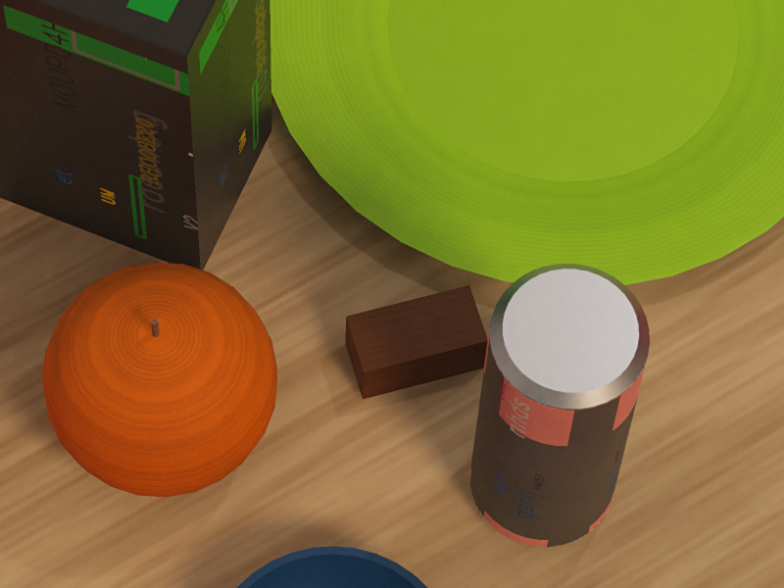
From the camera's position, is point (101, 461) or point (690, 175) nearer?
point (101, 461)

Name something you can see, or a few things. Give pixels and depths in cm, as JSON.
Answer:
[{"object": "block", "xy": [416, 342], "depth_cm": 112.9}]

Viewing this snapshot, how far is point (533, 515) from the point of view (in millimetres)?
1091

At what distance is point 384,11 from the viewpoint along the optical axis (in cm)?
121.3

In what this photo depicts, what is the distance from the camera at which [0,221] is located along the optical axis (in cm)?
117.3

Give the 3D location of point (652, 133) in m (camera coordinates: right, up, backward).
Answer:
(0.101, 0.062, -1.193)

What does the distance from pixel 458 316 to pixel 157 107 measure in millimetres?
149

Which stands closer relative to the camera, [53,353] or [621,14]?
[53,353]

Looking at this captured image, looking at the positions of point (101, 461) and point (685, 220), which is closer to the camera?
point (101, 461)

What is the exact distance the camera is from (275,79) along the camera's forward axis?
1185mm

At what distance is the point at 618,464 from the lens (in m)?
1.083

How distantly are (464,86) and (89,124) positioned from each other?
0.575 ft

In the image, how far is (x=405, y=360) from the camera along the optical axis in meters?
1.125

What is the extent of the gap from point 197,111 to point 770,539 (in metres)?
0.264

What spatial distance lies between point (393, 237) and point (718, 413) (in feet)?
0.462

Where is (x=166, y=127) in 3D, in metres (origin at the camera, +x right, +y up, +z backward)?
(-0.078, 0.058, -1.068)

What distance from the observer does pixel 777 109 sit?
1191 millimetres

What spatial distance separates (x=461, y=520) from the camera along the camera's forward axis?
1.125 meters
